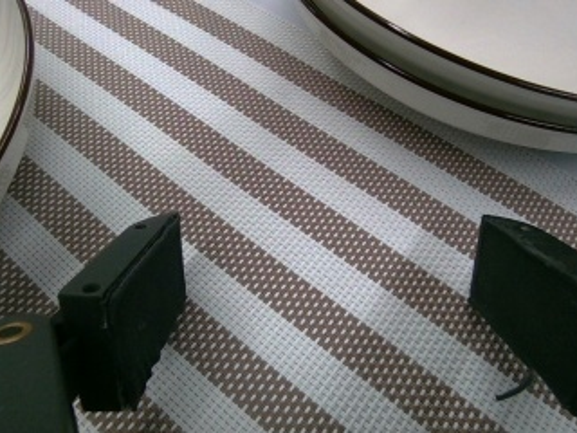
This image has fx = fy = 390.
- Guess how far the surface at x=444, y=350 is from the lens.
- I'd estimate 9.6 cm.
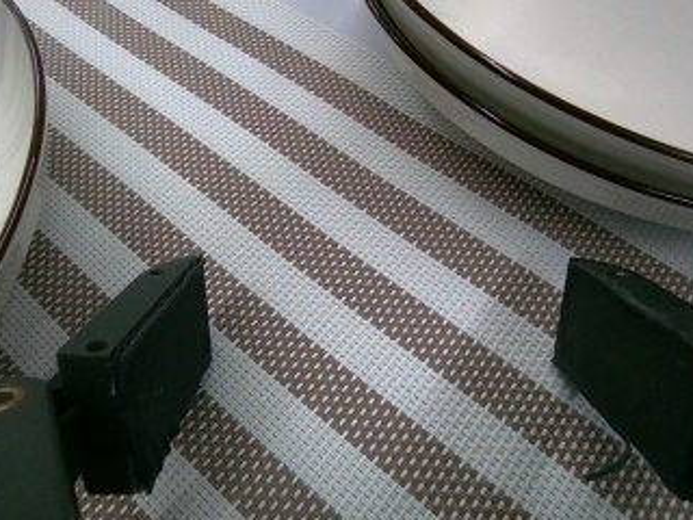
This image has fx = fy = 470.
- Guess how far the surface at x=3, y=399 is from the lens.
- I'd estimate 6.0 cm.
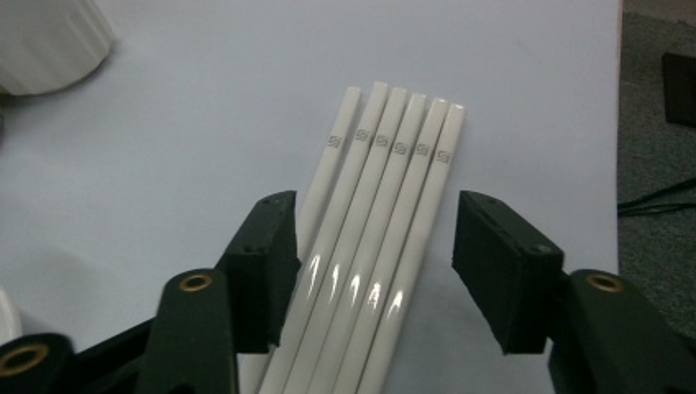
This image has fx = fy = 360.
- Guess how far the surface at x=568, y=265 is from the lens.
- I'd estimate 12.2 cm.
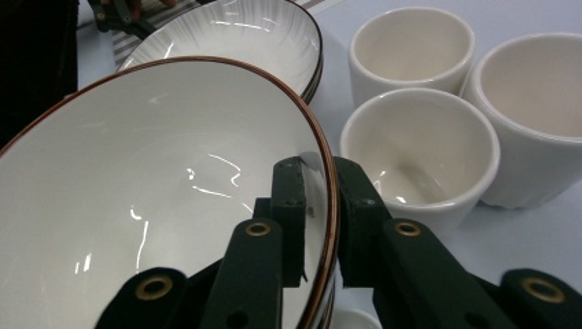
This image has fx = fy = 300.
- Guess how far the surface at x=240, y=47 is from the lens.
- I'd estimate 27.4 cm.
